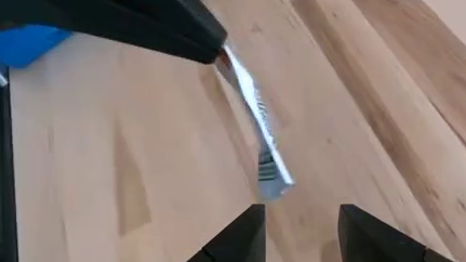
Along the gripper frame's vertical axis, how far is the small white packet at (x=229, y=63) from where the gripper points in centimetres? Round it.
5 centimeters up
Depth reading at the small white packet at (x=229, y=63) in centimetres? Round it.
10 centimeters
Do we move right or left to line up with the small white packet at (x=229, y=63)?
left
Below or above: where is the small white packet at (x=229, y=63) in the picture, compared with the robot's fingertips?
above
